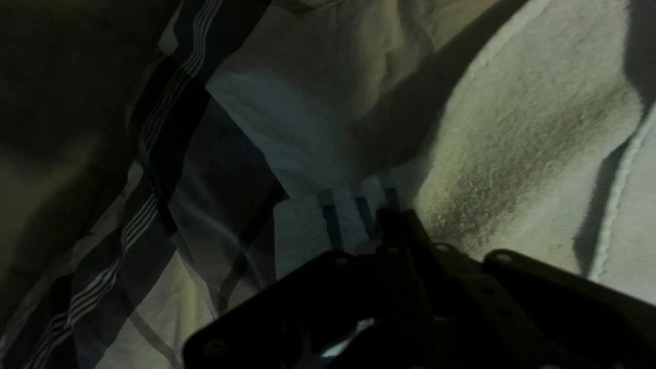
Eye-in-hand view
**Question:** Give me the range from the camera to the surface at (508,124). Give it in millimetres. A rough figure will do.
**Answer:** About 182 mm.

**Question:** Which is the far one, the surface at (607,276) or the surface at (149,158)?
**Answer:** The surface at (149,158).

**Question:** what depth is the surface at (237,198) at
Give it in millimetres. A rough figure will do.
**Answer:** About 261 mm.

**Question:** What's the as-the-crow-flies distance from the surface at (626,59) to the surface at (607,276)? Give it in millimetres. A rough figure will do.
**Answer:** About 107 mm.

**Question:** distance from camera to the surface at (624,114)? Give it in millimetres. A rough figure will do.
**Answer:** About 175 mm.

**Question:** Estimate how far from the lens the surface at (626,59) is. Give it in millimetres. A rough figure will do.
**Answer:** About 175 mm.

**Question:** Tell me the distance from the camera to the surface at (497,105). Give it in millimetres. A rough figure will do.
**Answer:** About 181 mm.

